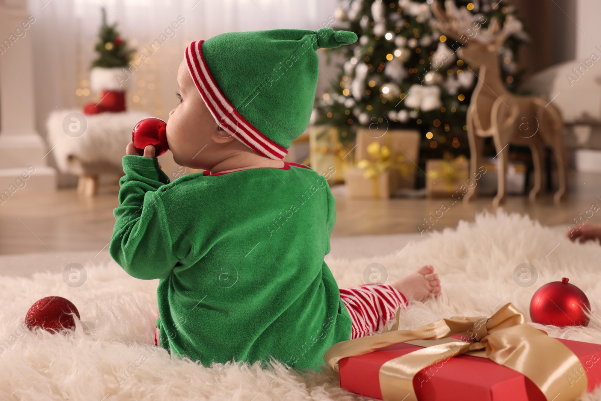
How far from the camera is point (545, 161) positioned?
3.23 metres

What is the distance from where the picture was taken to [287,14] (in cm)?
412

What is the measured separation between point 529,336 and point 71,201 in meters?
2.74

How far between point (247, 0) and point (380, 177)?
5.96 ft

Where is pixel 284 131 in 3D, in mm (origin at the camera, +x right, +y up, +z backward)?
(-22, 91, -731)

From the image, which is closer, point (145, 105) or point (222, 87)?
point (222, 87)

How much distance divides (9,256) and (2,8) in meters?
2.44

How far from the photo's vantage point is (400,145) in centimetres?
321

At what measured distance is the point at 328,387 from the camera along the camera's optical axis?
69cm

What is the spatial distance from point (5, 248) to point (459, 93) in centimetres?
249

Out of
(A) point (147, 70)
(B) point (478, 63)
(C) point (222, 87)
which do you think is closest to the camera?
(C) point (222, 87)

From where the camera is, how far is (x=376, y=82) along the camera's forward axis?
10.8 ft

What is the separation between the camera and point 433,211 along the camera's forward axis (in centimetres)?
256

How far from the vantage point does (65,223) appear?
2.27m

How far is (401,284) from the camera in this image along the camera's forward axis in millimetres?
1047

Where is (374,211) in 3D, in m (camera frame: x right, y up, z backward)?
(0.35, -0.05, -2.60)

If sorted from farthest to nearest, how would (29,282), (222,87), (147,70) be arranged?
(147,70) → (29,282) → (222,87)

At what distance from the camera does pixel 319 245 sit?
761 millimetres

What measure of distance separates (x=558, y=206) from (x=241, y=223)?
7.65 ft

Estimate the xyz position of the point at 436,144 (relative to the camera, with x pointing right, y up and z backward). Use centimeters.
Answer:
(82, 33, -331)

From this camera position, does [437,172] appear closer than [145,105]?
Yes

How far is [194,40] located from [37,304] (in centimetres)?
327

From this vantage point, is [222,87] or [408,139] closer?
[222,87]
